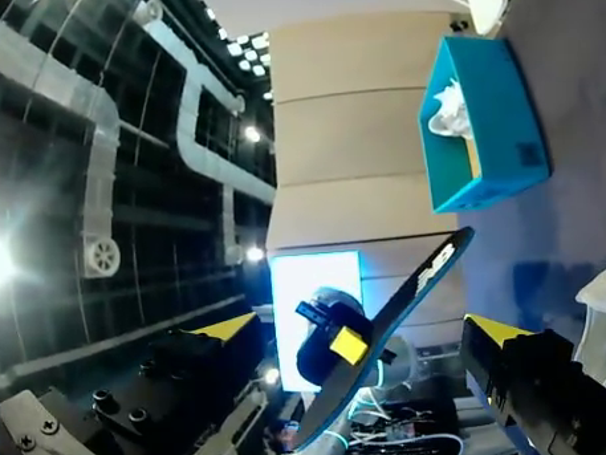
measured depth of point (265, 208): 6.63 m
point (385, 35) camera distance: 2.07 m
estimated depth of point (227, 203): 5.86 m
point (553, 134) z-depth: 0.29 m
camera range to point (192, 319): 4.83 m
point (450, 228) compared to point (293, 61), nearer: point (450, 228)
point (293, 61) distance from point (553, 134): 2.53 m
